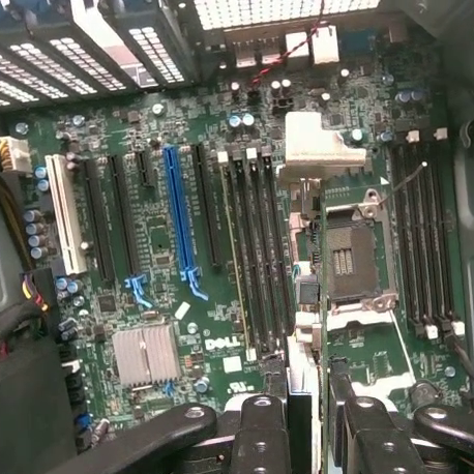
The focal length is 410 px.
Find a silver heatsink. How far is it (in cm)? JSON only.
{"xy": [145, 351], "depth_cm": 30.5}
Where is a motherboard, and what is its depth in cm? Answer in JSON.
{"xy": [201, 258], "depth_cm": 30.6}
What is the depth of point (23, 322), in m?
0.25
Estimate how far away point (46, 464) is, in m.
0.26
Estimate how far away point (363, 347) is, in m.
0.32
